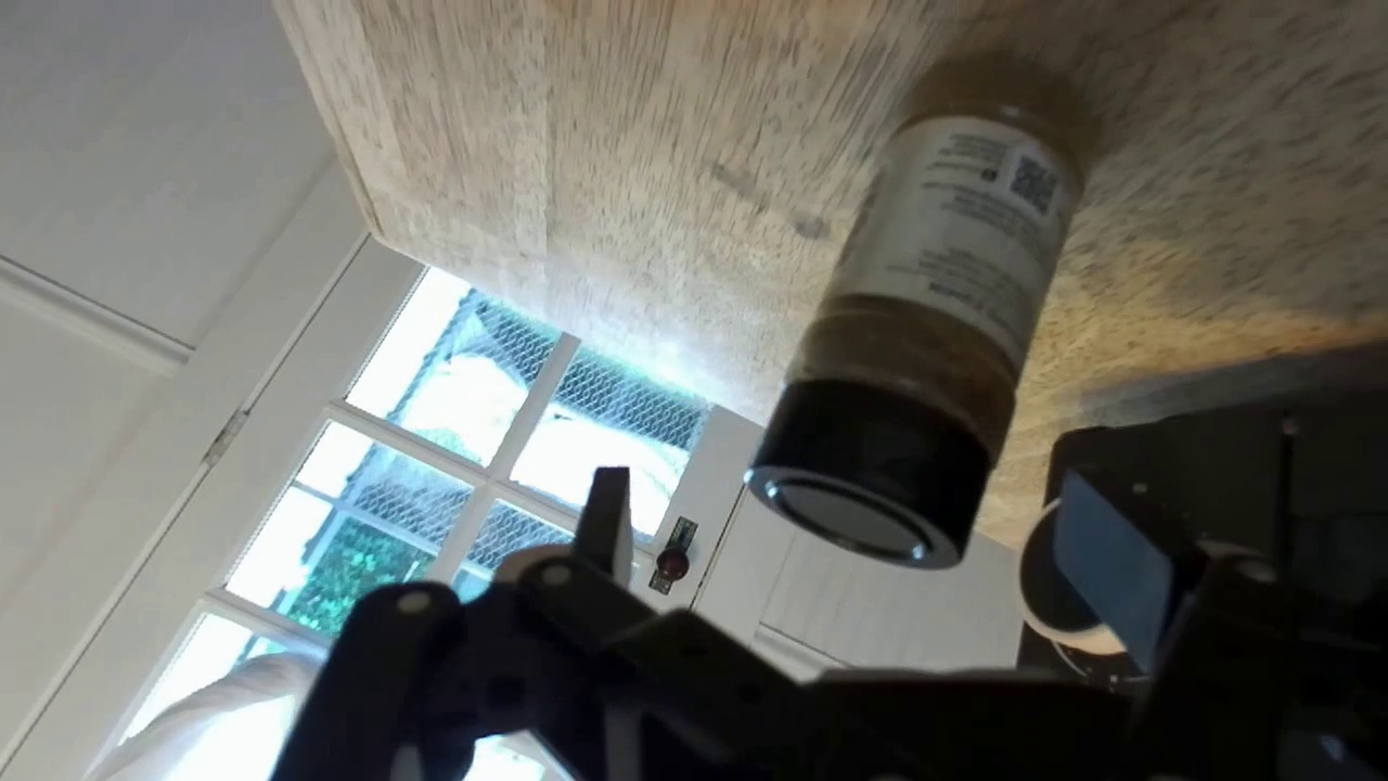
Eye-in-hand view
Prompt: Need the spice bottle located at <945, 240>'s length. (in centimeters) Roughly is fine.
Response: 11 centimeters.

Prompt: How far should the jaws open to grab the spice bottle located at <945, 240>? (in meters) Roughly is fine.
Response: 0.04 meters.

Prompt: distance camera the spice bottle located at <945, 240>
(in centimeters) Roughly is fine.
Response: 15 centimeters.

